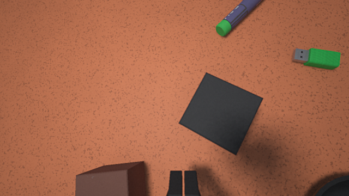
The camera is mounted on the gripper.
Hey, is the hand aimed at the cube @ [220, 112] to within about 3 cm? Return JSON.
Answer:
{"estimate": false}
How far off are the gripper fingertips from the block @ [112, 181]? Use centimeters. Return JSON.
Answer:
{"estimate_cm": 5.8}
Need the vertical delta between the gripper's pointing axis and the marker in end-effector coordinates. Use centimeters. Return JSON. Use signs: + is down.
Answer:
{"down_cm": -11.3}
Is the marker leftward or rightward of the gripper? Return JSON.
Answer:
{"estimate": "right"}
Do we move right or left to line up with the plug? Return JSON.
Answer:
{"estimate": "right"}
